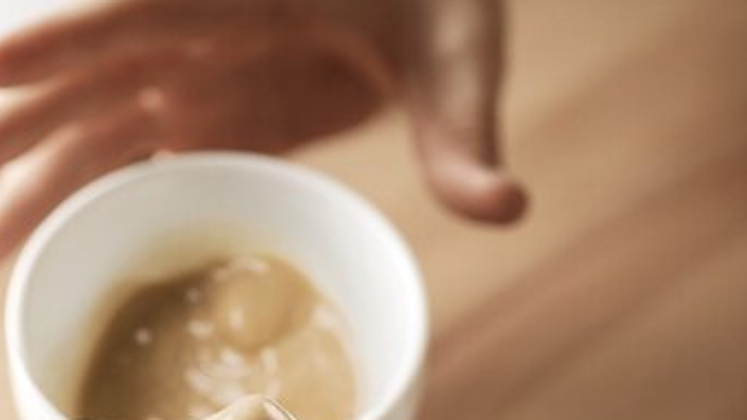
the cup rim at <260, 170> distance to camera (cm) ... 59
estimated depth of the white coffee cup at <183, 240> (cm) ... 59
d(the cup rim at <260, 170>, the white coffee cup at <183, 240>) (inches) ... 1
